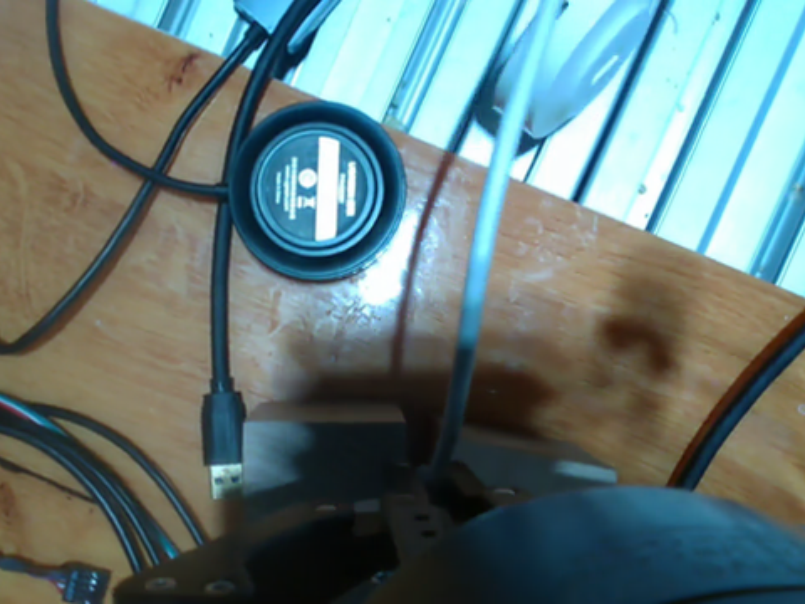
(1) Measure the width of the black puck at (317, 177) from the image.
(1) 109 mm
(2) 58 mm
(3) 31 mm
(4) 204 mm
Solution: 2
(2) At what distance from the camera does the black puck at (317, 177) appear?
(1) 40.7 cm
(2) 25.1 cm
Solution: 2
